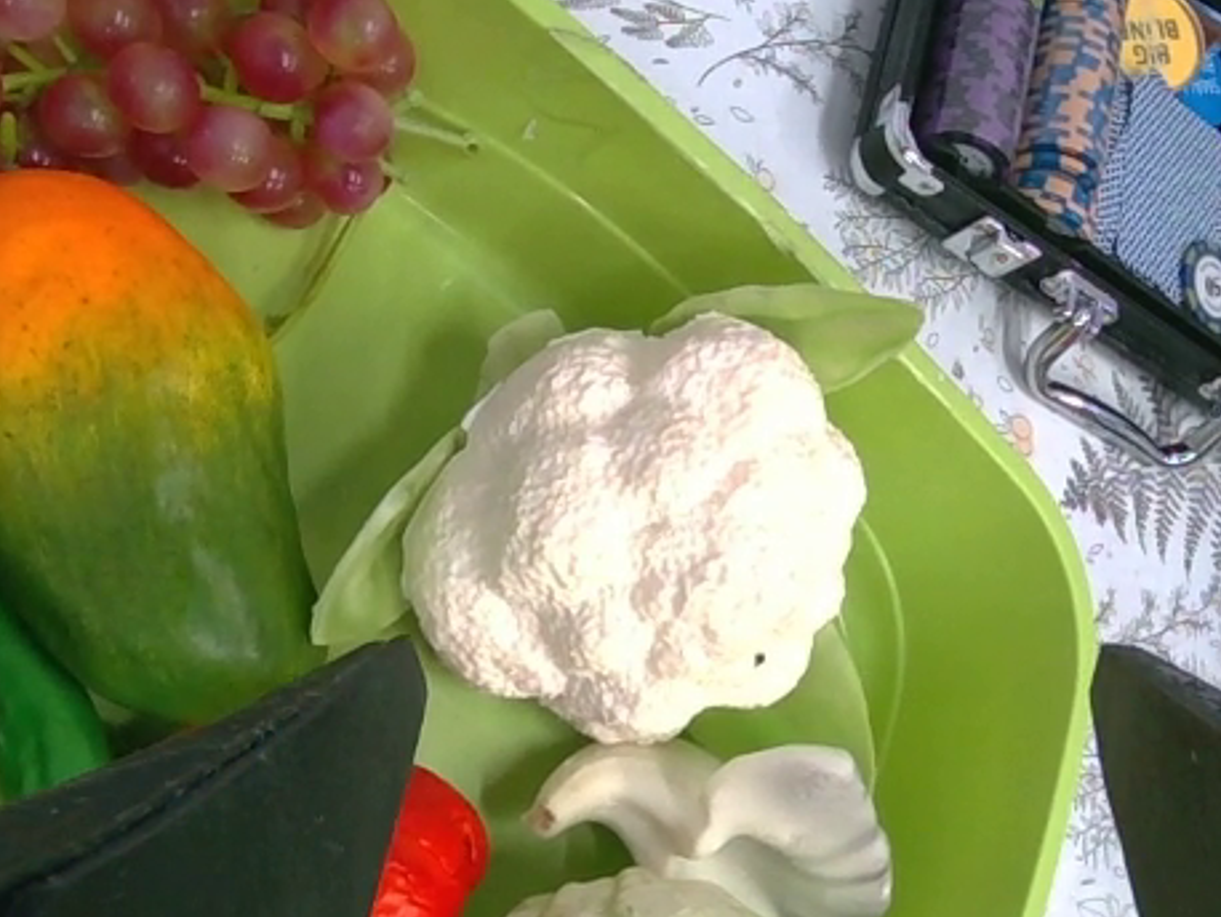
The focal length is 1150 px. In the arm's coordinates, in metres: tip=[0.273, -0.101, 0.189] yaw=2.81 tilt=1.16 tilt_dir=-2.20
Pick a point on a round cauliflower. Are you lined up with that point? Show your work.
Round cauliflower: pixel (633, 523)
Where the gripper would land if it went straight down: (370, 706)
Gap right in the image ≈ 0.033 m
Gap up in the image ≈ 0.039 m
Image right, in the arm's axes = (cos(yaw), sin(yaw)) = (cos(2.81), sin(2.81)) = (-0.946, 0.326)
Image up, in the arm's axes = (-sin(yaw), cos(yaw)) = (-0.326, -0.946)
Move = gap right × image right + gap up × image up = 0.033 × (-0.946, 0.326) + 0.039 × (-0.326, -0.946) = (-0.044, -0.026) m
Goal = tip + move = (0.273, -0.101) + (-0.044, -0.026) = (0.229, -0.127) m
Length of the move = √((-0.044)² + (-0.026)²) = 0.051 m
Lined up (within 0.02 m)? 0.051 ≥ 0.02, so no
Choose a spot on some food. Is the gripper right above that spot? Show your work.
Food: pixel (99, 363)
Where the gripper would land if it went straight down: (370, 706)
Gap right in the image ≈ -0.072 m
Gap up in the image ≈ 0.061 m
Image right, in the arm's axes = (cos(yaw), sin(yaw)) = (cos(2.81), sin(2.81)) = (-0.946, 0.326)
Image up, in the arm's axes = (-sin(yaw), cos(yaw)) = (-0.326, -0.946)
Move = gap right × image right + gap up × image up = -0.072 × (-0.946, 0.326) + 0.061 × (-0.326, -0.946) = (0.048, -0.081) m
Goal = tip + move = (0.273, -0.101) + (0.048, -0.081) = (0.321, -0.182) m
Length of the move = √(0.048² + (-0.081)²) = 0.094 m
Lined up (within 0.02 m)? 0.094 ≥ 0.02, so no
